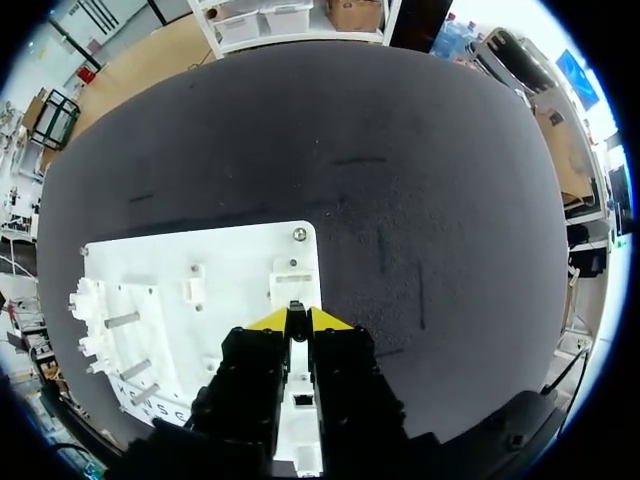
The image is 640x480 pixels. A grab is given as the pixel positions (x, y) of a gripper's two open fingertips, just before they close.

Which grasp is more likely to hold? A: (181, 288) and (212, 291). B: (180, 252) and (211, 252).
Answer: A

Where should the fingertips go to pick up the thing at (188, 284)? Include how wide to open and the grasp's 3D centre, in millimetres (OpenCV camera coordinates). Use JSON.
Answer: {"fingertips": [[180, 287], [213, 291]], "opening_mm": 32, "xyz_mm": [-86, 43, 143]}

